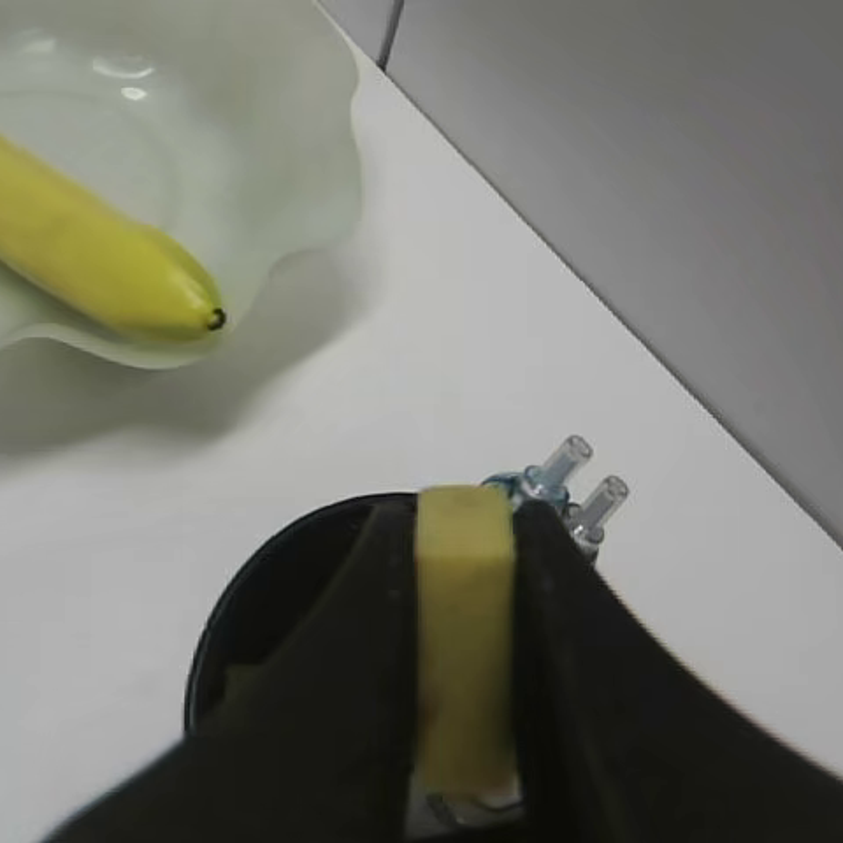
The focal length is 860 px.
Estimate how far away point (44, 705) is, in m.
0.224
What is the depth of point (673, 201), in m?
0.317
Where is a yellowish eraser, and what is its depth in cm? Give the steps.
Position in the image: (464, 525)
Opposite edges: (465, 487), (465, 794)
Size in the image = 794 - 487 = 307 px
Real size ~ 3.8 cm
Distance = focal length * real size / size in the image = 860 * 3.8 / 307 = 10.6 cm
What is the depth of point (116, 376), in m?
0.270
